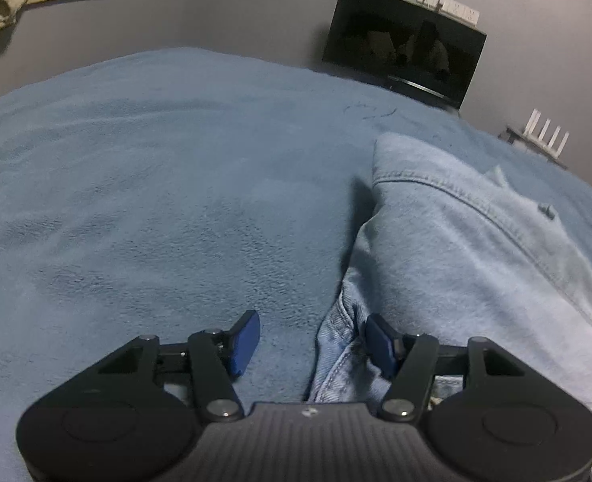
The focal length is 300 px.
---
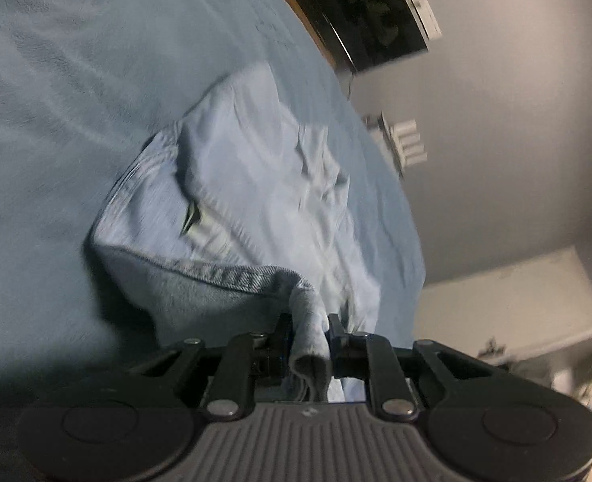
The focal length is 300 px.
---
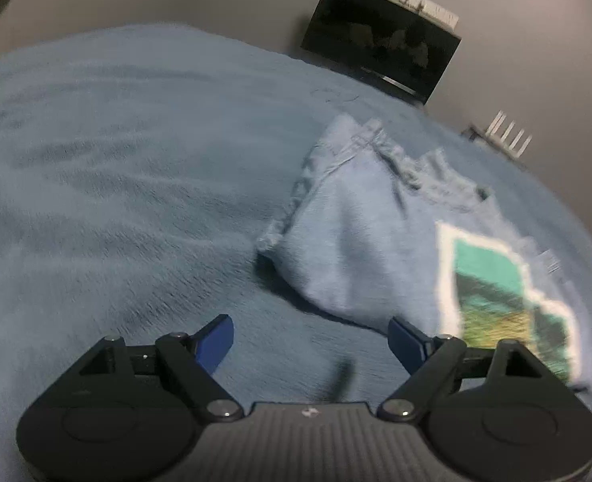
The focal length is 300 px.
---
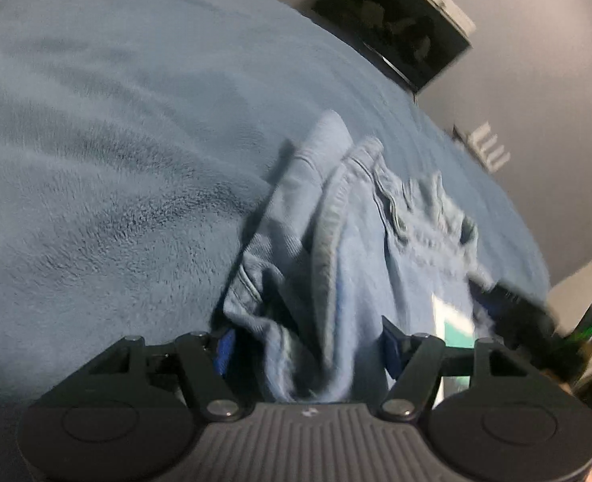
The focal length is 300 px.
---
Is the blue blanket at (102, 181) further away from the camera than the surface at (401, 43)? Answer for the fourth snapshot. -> No.
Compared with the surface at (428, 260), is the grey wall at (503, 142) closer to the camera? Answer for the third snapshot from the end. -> Yes.
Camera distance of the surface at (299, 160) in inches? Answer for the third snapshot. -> Depth: 11.3 inches.
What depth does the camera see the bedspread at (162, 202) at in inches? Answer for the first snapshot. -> I'd say 7.6 inches.
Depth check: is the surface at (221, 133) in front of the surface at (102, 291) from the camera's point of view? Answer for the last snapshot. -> No.
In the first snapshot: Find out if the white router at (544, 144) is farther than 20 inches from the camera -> Yes.
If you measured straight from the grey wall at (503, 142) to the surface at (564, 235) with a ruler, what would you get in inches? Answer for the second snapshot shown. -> Roughly 53.3 inches in a straight line.
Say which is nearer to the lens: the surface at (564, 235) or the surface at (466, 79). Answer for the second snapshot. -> The surface at (466, 79), I think.
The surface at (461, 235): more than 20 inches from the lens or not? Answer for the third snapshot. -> No.
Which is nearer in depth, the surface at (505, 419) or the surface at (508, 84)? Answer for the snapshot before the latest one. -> The surface at (505, 419), by the look of it.
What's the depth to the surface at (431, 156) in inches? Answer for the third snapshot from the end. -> Around 70.9 inches.
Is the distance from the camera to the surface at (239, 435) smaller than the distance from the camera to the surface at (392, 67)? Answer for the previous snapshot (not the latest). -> Yes.
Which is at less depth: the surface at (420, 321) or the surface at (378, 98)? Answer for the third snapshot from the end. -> That would be the surface at (378, 98).
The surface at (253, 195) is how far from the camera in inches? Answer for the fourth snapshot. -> Somewhere near 7.4 inches.
